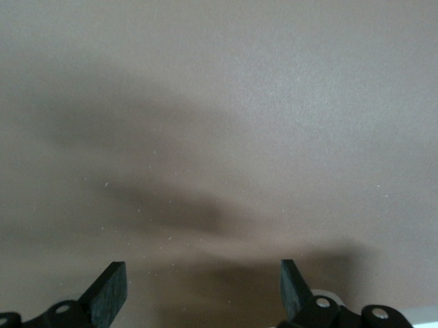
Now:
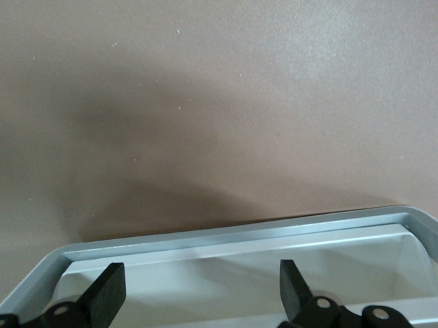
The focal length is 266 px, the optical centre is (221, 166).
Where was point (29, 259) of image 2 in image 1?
out of view
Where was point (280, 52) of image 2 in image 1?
hidden
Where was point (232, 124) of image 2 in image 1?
out of view
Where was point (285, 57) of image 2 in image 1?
hidden
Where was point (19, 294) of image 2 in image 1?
out of view
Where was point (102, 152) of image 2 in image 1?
out of view
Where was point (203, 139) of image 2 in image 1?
out of view
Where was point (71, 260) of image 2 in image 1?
out of view
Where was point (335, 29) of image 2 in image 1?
hidden
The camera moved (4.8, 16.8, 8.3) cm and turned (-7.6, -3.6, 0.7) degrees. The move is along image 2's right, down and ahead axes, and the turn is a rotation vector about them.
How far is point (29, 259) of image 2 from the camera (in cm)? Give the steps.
In image 1: out of view, so can't triangulate
Estimated depth ≈ 22.2 cm
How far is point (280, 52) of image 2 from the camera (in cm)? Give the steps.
In image 1: hidden, so can't triangulate
Estimated depth ≈ 15.9 cm
